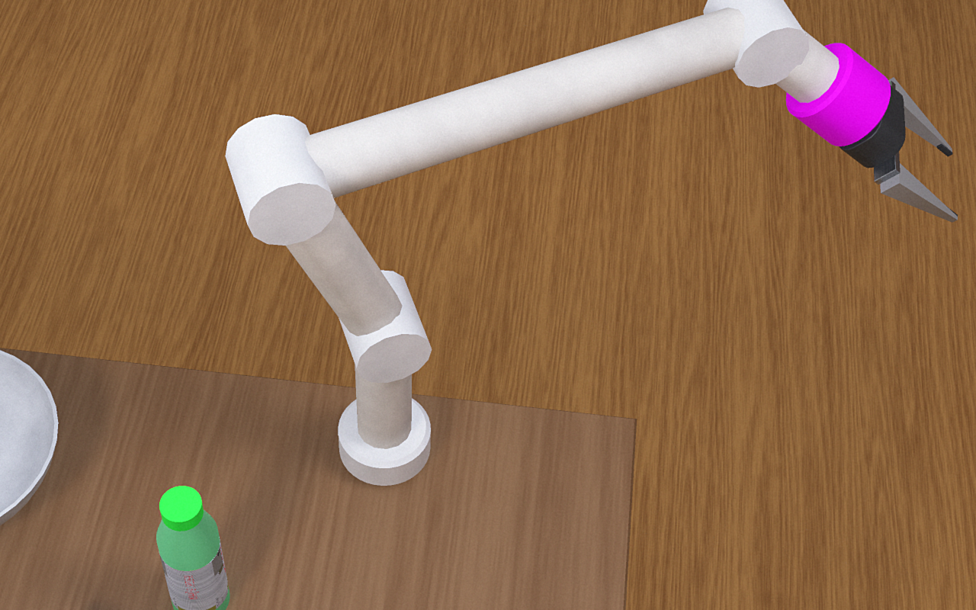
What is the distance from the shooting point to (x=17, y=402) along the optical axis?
1319 mm

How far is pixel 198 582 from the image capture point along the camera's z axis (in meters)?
1.184

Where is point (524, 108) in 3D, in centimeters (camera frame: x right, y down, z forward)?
(2.6, -13.5, 109.4)

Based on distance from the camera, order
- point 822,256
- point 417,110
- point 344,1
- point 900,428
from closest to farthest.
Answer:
point 417,110 → point 900,428 → point 822,256 → point 344,1

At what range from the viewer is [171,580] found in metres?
1.188

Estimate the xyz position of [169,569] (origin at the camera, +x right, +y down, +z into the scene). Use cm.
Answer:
(-23.6, 19.5, 117.3)

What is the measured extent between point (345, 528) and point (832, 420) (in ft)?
4.014

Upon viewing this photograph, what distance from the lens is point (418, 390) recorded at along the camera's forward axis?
92.40 inches

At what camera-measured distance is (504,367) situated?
2379 mm

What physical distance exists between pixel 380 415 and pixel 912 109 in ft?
1.649

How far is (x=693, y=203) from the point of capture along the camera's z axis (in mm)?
2599

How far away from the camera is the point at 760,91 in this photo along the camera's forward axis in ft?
9.077

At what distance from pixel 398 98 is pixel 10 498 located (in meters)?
1.540

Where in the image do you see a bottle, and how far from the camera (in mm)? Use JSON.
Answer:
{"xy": [191, 553], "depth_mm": 1153}

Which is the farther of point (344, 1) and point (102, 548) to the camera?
point (344, 1)

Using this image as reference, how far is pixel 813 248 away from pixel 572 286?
0.403 m

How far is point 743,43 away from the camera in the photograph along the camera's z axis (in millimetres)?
1166

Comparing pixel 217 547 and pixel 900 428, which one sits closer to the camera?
pixel 217 547
